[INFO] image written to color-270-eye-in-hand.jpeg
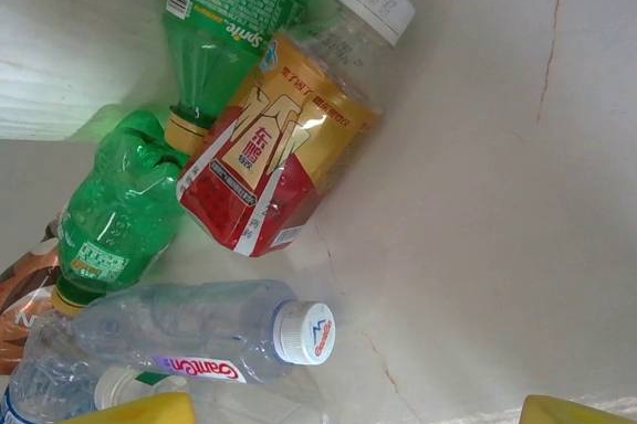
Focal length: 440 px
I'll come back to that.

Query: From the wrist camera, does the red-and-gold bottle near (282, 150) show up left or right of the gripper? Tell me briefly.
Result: Left, judging by the image.
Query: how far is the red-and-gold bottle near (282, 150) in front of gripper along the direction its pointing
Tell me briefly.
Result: The red-and-gold bottle near (282, 150): 11.7 cm.
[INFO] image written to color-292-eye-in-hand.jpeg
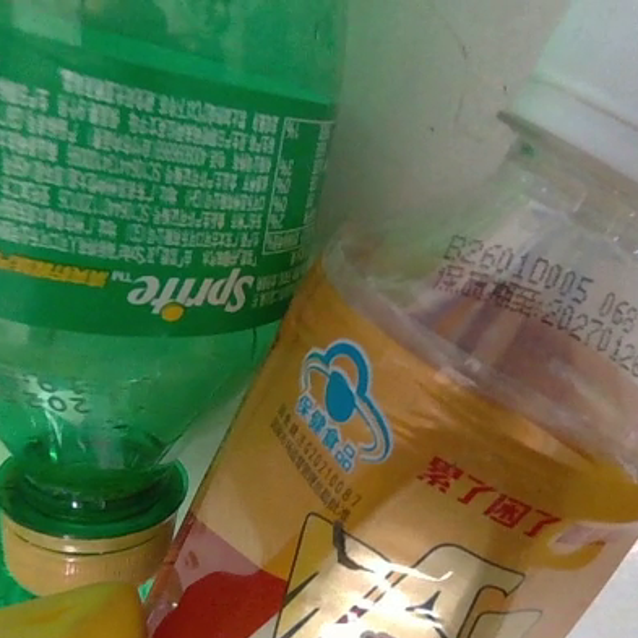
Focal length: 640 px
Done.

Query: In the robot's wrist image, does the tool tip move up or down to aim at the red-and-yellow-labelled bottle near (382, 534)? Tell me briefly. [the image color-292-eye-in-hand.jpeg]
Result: The gripper should go up.
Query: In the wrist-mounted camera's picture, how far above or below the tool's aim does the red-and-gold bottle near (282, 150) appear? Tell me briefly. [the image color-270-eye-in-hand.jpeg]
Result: I'd say 3.1 cm up.
